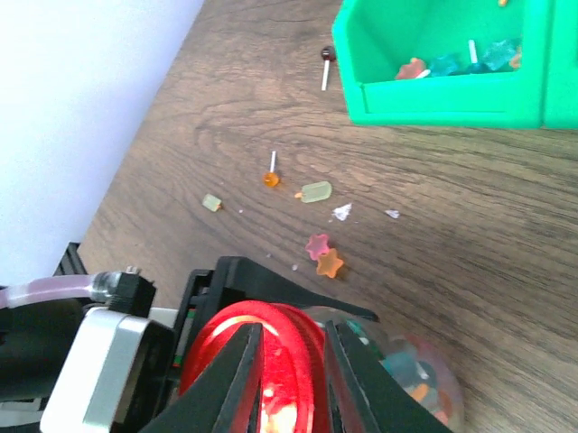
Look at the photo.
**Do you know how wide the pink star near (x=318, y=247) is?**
0.018 meters

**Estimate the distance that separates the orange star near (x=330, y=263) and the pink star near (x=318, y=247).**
0.018 meters

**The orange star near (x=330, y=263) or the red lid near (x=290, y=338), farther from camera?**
the orange star

